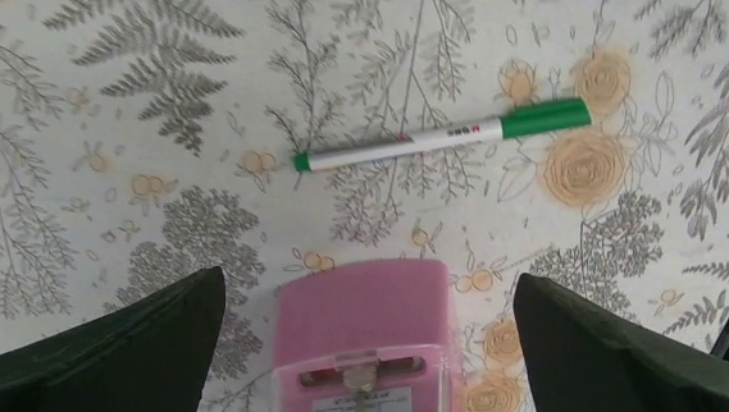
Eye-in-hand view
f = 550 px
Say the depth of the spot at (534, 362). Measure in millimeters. 132 mm
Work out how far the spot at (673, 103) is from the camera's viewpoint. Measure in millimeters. 258 mm
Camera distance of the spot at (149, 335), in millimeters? 106 mm
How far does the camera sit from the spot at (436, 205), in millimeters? 281 mm
